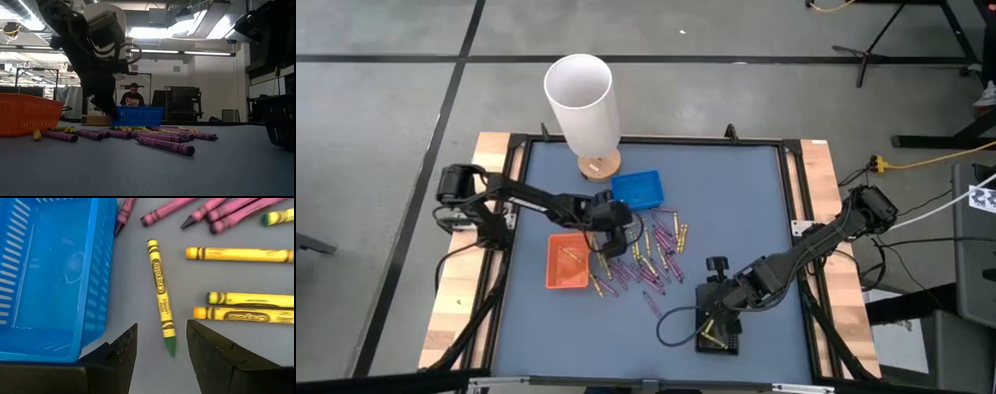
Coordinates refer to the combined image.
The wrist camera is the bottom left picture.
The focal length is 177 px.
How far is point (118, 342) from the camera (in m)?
0.073
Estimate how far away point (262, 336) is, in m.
0.117
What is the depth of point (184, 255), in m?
0.139
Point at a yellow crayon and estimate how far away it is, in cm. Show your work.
Pixel: (160, 291)
Opposite edges: (151, 239), (173, 356)
Span in pixels = √((173 - 151)² + (356 - 239)²) = 119 px
Actual span ≈ 9.2 cm
Distance from the camera = focal length × actual span / span in pixels = 177 × 9.2 / 119 = 13.7 cm
